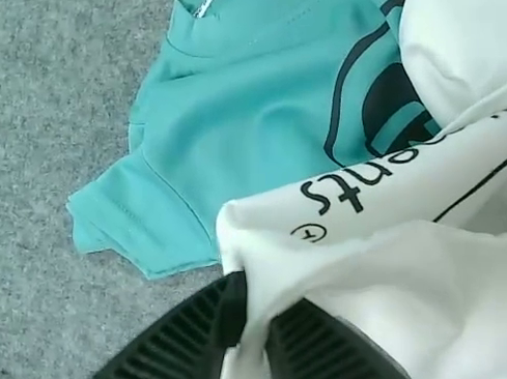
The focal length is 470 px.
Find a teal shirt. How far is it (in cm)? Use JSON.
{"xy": [281, 88], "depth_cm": 20.9}
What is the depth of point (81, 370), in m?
0.28
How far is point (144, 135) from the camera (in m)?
0.23
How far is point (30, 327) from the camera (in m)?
0.29
